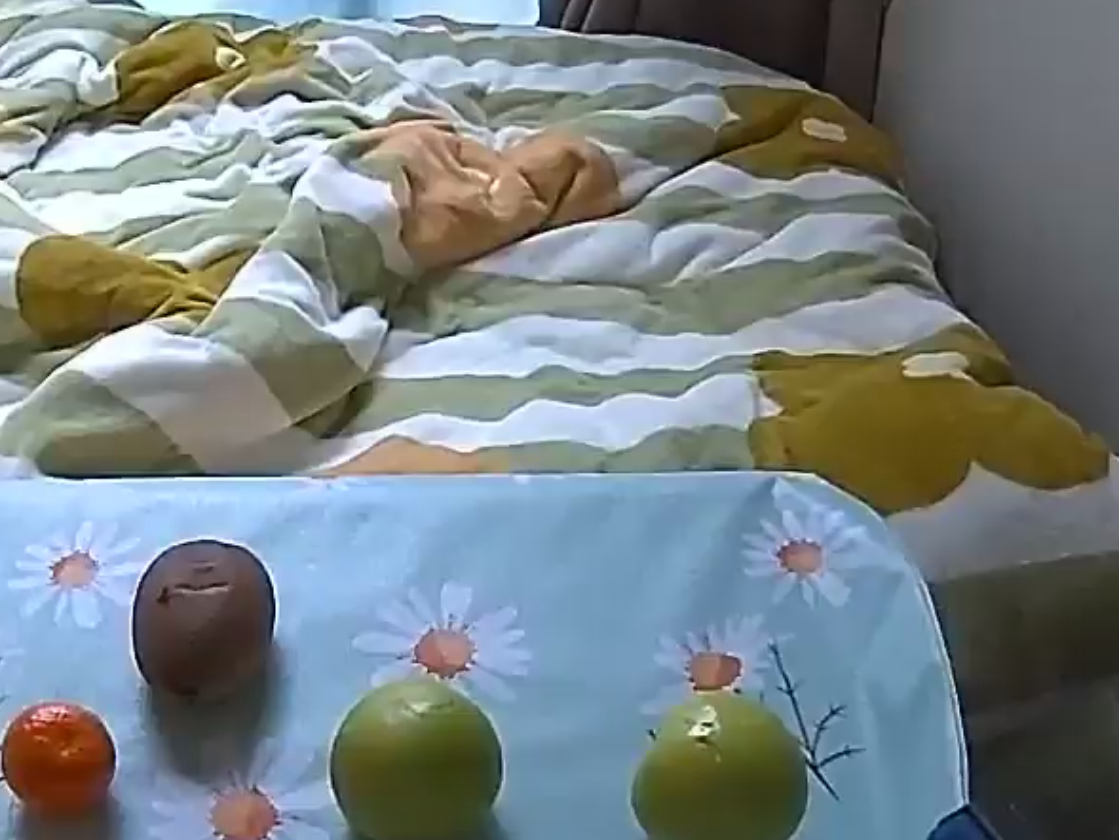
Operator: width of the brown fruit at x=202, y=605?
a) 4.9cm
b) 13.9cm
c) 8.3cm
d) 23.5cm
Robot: a) 4.9cm
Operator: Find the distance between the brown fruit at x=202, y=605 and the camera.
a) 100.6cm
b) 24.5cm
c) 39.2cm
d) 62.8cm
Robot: c) 39.2cm
